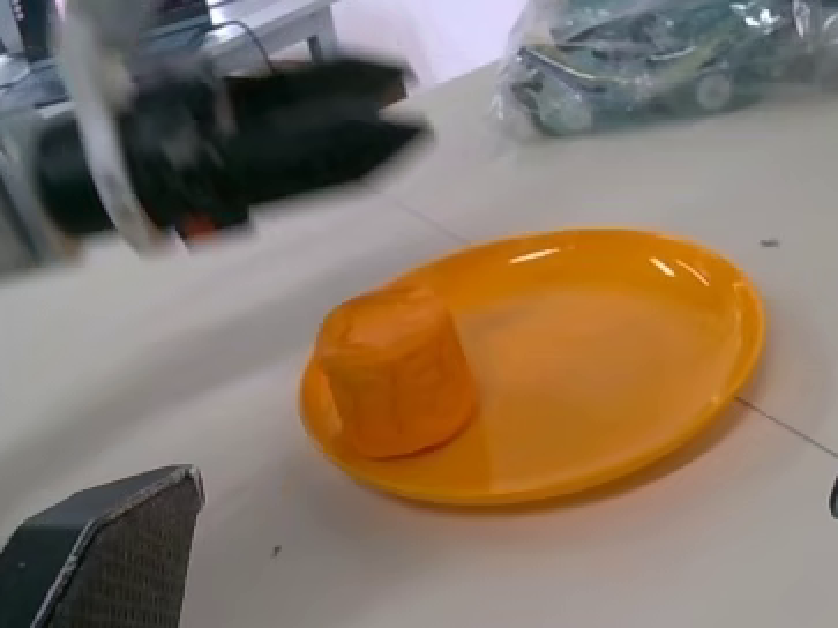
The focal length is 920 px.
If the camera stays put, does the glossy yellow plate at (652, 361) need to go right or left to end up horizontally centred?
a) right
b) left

b

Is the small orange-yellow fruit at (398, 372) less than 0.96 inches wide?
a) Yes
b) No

b

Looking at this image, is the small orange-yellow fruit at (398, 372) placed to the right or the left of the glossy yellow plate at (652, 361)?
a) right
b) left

b

